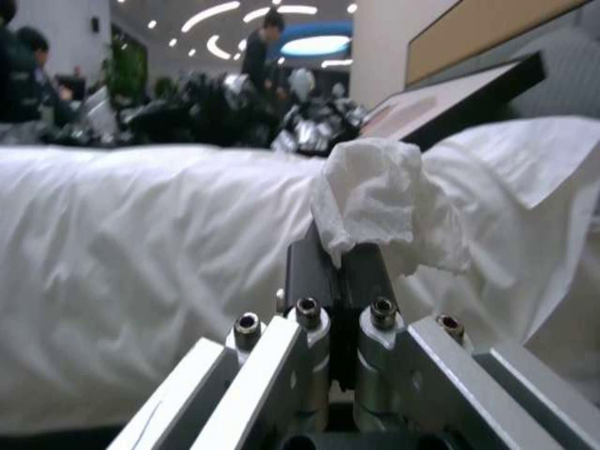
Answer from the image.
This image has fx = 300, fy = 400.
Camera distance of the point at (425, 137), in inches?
17
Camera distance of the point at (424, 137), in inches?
17
